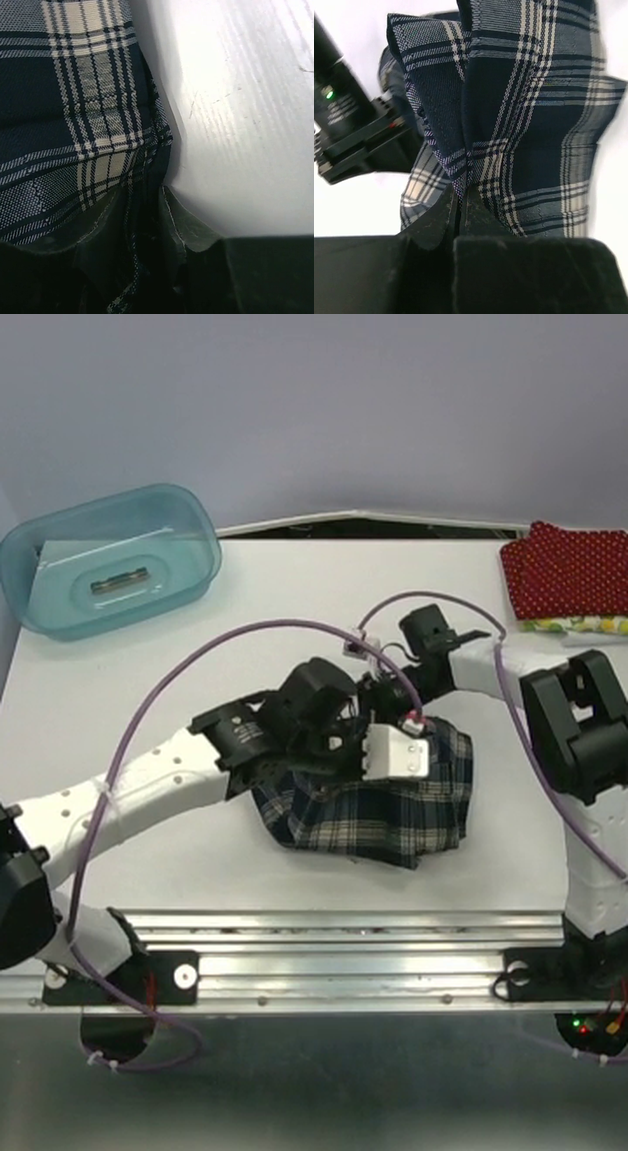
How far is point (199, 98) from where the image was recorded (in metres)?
0.131

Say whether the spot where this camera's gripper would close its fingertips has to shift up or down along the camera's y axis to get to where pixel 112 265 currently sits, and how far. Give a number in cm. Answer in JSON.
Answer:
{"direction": "down", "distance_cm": 2.8}

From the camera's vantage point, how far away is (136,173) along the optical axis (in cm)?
14.0

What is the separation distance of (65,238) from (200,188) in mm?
78

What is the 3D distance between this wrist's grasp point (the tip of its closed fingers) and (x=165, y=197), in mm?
31

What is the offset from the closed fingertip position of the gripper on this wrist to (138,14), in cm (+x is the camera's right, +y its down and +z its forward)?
(-0.1, -10.1, 0.1)

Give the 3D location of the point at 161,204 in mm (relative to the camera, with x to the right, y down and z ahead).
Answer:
(2, 21, 116)

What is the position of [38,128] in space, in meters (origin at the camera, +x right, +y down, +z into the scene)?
(-0.057, -0.014, 0.122)

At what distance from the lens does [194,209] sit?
138 mm

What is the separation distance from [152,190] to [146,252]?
33 millimetres

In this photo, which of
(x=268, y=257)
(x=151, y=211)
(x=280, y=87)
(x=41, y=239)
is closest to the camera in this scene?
(x=268, y=257)

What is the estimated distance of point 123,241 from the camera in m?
0.131

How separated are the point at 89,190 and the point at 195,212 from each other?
0.187 ft

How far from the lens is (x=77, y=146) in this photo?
127mm

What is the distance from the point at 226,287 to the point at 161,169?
0.364ft

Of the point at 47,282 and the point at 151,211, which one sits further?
the point at 151,211

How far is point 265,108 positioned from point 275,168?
0.086ft

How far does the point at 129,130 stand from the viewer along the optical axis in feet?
0.439

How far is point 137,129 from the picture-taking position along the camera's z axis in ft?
0.444

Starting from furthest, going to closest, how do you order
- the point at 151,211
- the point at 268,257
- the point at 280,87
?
1. the point at 151,211
2. the point at 280,87
3. the point at 268,257

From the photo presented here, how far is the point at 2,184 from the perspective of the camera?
0.367ft

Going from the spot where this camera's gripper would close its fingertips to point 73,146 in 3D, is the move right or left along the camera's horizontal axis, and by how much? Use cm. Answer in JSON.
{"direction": "left", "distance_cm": 3.2}

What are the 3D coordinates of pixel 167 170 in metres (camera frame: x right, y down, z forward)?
(0.006, 0.007, 0.147)

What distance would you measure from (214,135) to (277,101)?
0.032 meters

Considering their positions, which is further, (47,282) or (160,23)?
(160,23)

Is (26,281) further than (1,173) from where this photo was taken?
No

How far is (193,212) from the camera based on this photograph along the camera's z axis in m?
0.139
